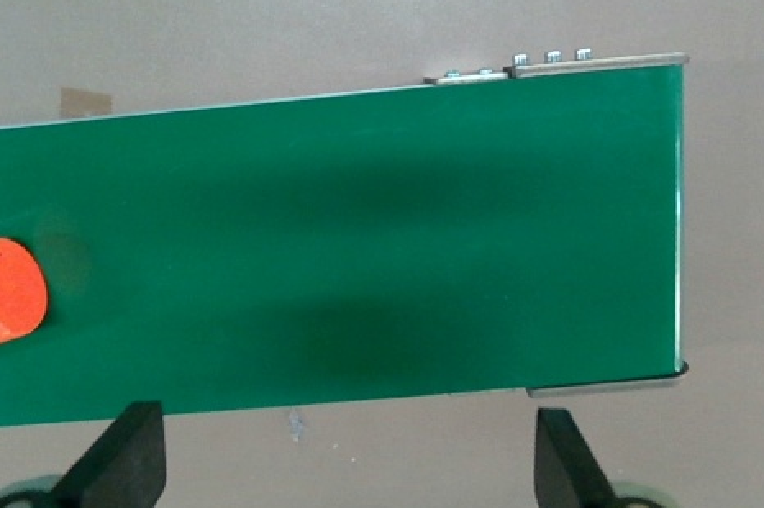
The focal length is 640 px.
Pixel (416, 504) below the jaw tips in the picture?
Yes.
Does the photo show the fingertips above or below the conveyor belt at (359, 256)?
The fingertips appear below the conveyor belt at (359, 256) in the photo.
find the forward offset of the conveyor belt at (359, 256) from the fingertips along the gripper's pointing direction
The conveyor belt at (359, 256) is 13 centimeters ahead.
